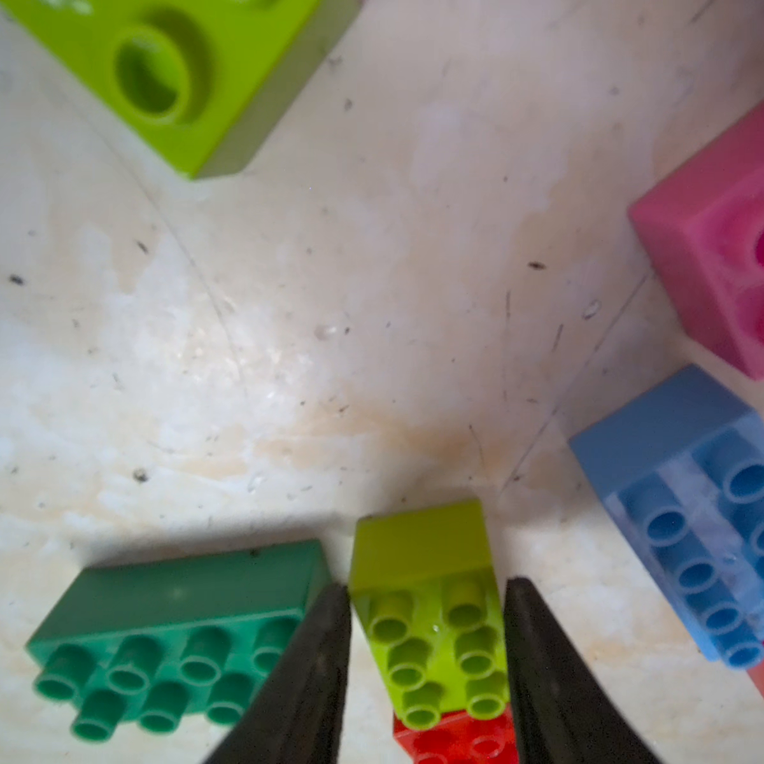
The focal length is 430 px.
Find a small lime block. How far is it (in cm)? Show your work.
Position in the image: (422, 549)
Edges: (409, 511), (445, 712)
Apparent span = sqrt((445 - 409)^2 + (712 - 511)^2) = 204 px
True span: about 4.7 cm
Depth = focal length * true span / apparent span = 430 * 4.7 / 204 = 9.9 cm
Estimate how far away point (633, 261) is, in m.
0.08
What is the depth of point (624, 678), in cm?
14.2
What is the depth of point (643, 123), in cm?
7.4
